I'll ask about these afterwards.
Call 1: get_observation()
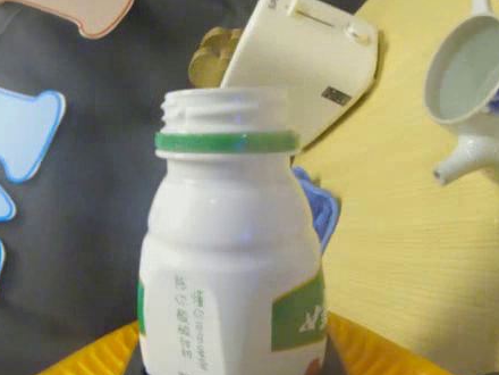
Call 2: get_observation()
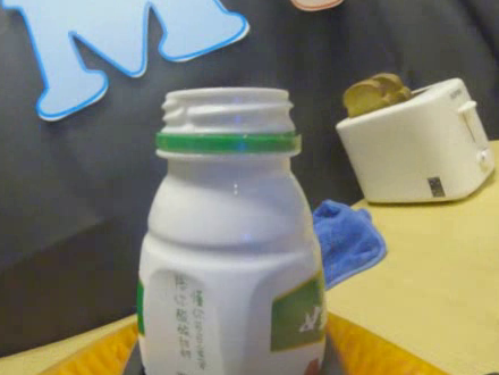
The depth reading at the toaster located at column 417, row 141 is 45.5 centimetres.
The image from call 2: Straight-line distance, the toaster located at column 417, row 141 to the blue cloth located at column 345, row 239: 17.9 centimetres.
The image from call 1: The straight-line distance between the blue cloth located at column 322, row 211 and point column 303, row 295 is 28.0 centimetres.
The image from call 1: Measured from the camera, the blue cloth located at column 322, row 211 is 36.3 centimetres away.
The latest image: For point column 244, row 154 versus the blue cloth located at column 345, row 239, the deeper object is the blue cloth located at column 345, row 239.
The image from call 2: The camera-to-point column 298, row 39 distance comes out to 62.0 centimetres.
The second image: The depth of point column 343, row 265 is 42.7 centimetres.
